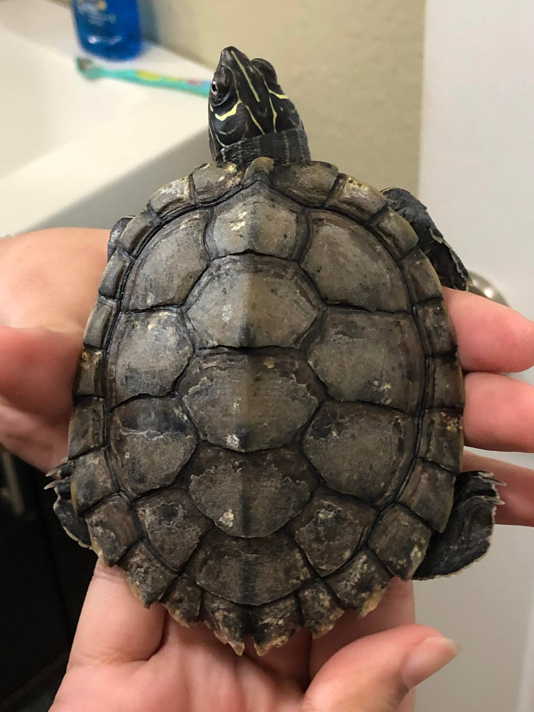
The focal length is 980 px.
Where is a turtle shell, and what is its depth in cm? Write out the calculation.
Location: (264, 400)
Edges: (239, 649), (282, 169)
Size in the image = sqrt((282 - 239)^2 + (649 - 169)^2) = 482 px
Physical size: about 13.3 cm
Distance from the camera = focal length * physical size / size in the image = 980 * 13.3 / 482 = 27.0 cm
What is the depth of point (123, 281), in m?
0.294
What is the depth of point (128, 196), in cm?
37.8
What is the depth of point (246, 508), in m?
0.258
